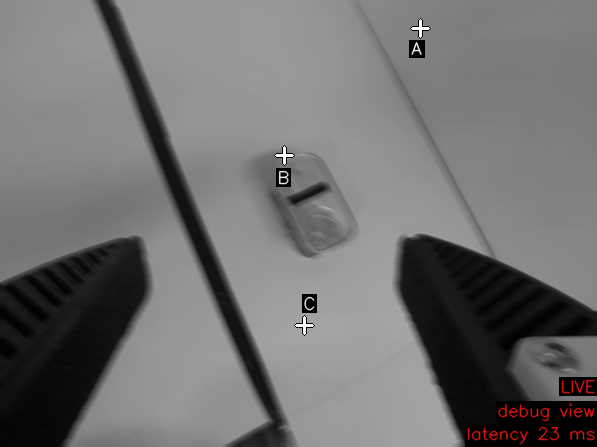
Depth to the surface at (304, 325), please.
About 37.6 centimeters
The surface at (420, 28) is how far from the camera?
About 42.9 centimeters
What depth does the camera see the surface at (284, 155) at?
About 42.1 centimeters
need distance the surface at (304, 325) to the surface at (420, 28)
About 36.6 centimeters
